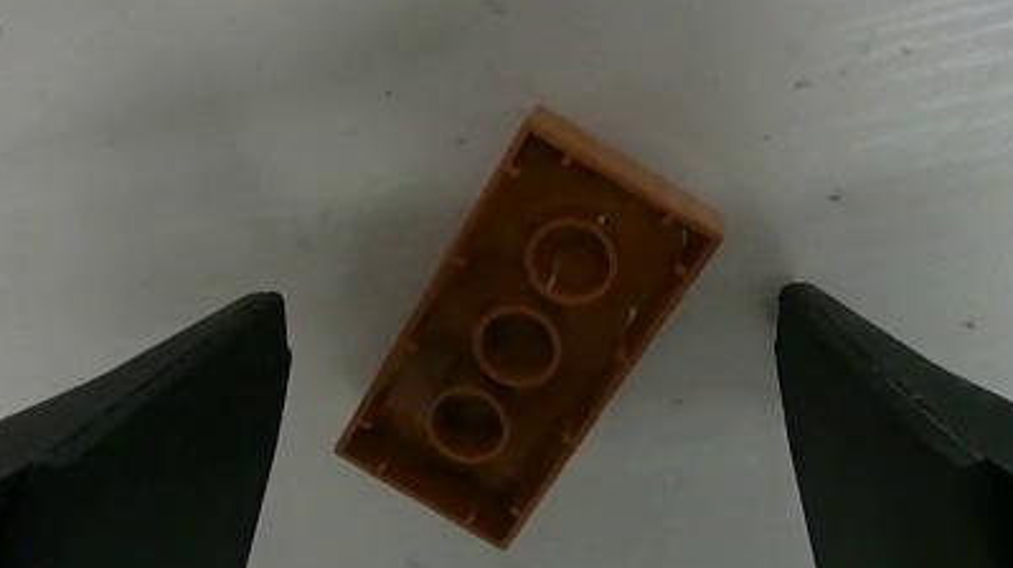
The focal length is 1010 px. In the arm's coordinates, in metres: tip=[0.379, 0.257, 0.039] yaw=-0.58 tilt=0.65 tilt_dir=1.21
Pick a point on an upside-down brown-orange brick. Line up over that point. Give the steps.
Upside-down brown-orange brick: pixel (531, 325)
Spot straight below the gripper: (530, 309)
Offset right in the picture: about 0.000 m
Offset up in the picture: about -0.002 m
Picture right, in the arm's axes = (cos(yaw), sin(yaw)) = (cos(-0.58), sin(-0.58)) = (0.836, -0.548)
Picture up, in the arm's axes = (-sin(yaw), cos(yaw)) = (0.548, 0.836)
Move = offset right * picture right + offset up * picture up = 0.000 * (0.836, -0.548) + (-0.002) * (0.548, 0.836) = (-0.001, -0.002) m
Target = tip + move = (0.379, 0.257) + (-0.001, -0.002) = (0.378, 0.255) m
Length of the move = sqrt((-0.001)^2 + (-0.002)^2) = 0.002 m
Lined up already (within 0.02 m)? 0.002 < 0.02, so yes
